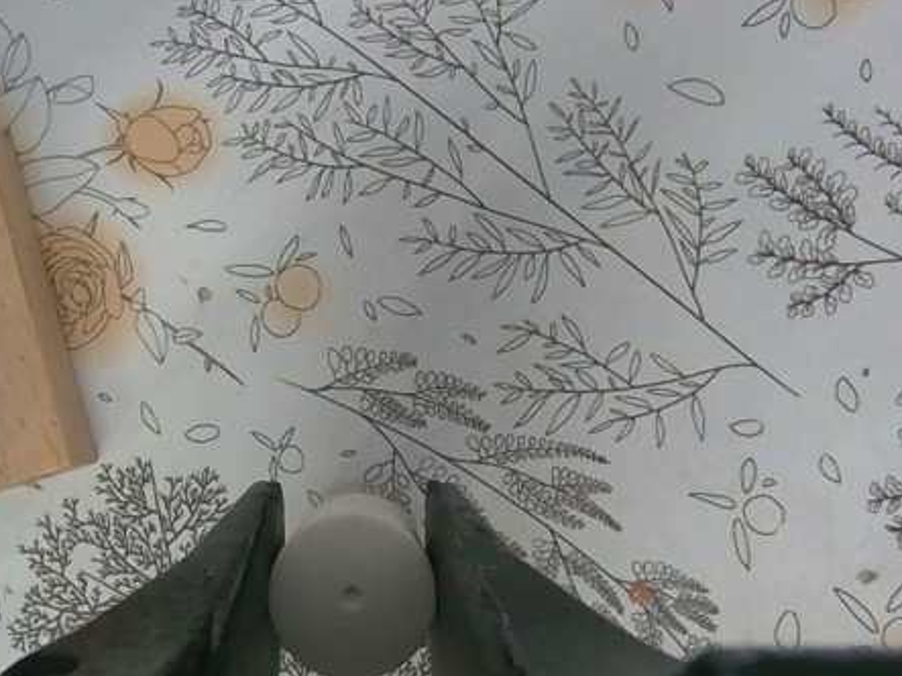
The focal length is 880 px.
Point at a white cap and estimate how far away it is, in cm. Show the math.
Location: (353, 577)
Opposite edges: (292, 652), (413, 531)
Apparent span = sqrt((413 - 292)^2 + (652 - 531)^2) = 171 px
Actual span ≈ 2.4 cm
Distance = focal length * actual span / apparent span = 880 * 2.4 / 171 = 12.4 cm
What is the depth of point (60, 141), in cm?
19.6
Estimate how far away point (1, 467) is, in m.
0.18
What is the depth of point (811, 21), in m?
0.18
